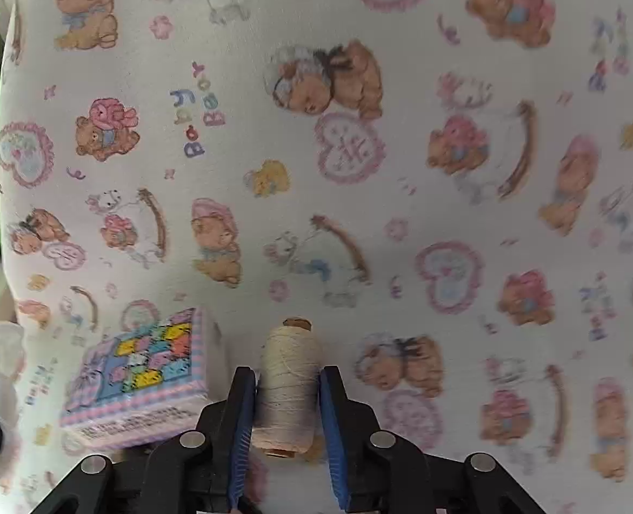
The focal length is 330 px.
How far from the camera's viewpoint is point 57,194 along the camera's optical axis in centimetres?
12.7

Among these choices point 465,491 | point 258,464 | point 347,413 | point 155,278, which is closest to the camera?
point 465,491

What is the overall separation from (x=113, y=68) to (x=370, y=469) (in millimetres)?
165

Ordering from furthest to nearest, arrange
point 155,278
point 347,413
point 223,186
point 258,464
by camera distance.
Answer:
point 155,278, point 223,186, point 258,464, point 347,413

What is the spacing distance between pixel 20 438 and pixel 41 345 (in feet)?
0.24

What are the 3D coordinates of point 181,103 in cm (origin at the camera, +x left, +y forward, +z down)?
(5.2, 11.4, -6.3)

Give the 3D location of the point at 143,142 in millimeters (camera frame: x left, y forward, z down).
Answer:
(75, 127, -53)

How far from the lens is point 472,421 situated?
110 mm

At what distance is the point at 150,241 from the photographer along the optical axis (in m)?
0.16

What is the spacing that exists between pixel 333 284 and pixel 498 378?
0.09 meters

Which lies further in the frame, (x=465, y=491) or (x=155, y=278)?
(x=155, y=278)

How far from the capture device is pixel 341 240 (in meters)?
0.15

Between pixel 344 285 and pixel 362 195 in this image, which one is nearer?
pixel 362 195

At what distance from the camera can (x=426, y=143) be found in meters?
0.11

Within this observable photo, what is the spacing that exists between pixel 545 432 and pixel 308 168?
14.6cm

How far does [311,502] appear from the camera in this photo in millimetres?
100

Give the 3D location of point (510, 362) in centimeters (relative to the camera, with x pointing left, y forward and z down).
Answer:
(-8.6, 12.3, 4.4)

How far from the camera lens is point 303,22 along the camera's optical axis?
0.09 meters

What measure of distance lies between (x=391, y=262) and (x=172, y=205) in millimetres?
106

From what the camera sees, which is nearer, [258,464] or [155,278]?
[258,464]

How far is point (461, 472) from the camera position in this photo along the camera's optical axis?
0.07 m

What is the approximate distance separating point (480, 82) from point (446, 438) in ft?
0.43

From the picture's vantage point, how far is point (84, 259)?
163mm
